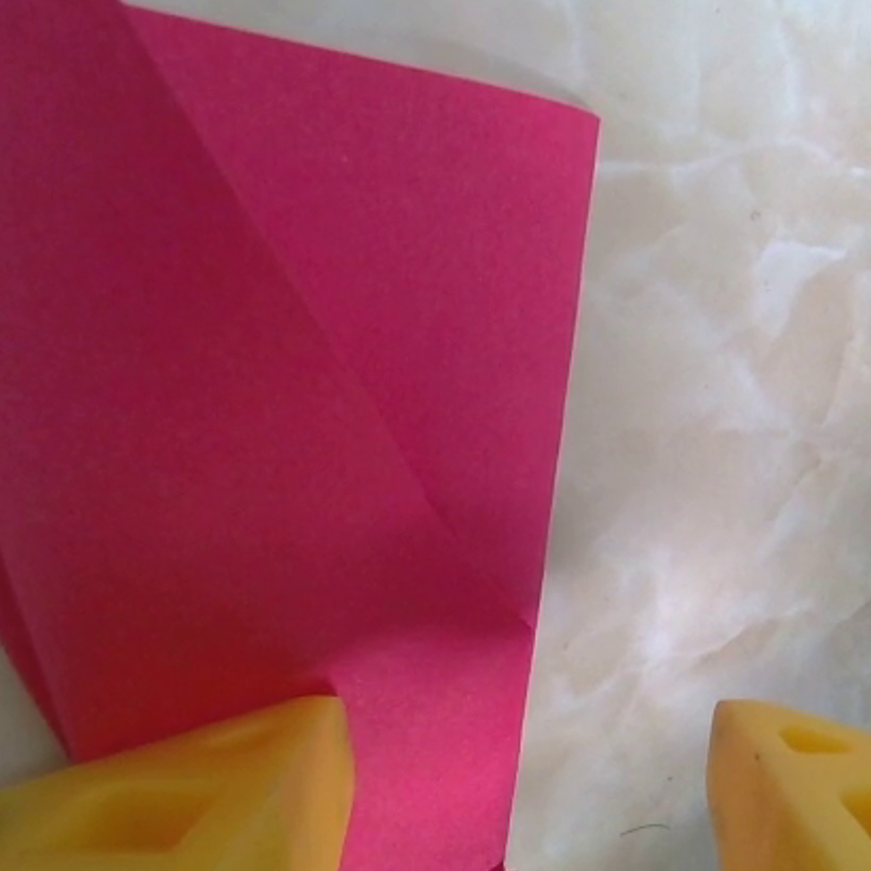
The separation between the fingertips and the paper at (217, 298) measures 58 mm.
